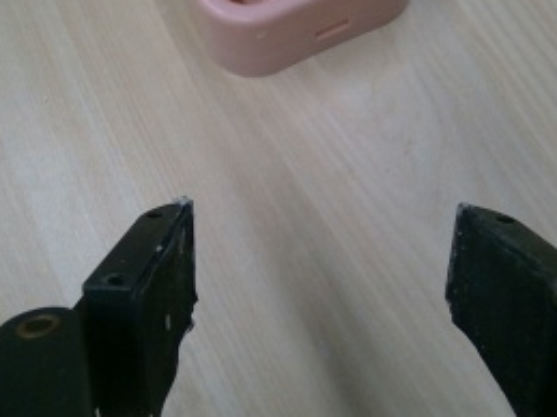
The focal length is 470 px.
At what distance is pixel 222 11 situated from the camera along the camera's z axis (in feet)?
0.485

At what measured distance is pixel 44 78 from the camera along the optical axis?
0.600 feet

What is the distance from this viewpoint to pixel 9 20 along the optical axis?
0.619 feet

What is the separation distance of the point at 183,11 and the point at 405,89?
0.305ft

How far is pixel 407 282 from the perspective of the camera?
0.529ft

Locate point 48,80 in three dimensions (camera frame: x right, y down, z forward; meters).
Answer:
(-0.091, -0.051, 0.182)

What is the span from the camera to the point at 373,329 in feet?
0.521

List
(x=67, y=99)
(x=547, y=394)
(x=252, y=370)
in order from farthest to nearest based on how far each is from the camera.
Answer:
(x=67, y=99), (x=252, y=370), (x=547, y=394)

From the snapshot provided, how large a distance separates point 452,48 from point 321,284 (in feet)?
0.338

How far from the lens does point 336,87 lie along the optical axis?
0.177 m

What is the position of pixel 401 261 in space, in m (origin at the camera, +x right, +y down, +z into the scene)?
(0.043, 0.018, 0.163)

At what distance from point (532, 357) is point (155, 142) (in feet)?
0.467

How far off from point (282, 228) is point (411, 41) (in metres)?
0.088

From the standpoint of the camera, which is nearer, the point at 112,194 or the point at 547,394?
the point at 547,394

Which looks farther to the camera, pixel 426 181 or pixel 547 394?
pixel 426 181

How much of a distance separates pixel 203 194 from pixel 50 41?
0.298 ft

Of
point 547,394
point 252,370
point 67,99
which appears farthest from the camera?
point 67,99

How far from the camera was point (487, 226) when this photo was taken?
3.39 inches

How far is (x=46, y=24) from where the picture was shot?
0.187 meters

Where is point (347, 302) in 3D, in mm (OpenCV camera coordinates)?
(24, 32, 161)

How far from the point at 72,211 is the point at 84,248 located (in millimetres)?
15

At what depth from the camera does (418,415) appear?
0.153m

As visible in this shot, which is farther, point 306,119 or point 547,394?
point 306,119
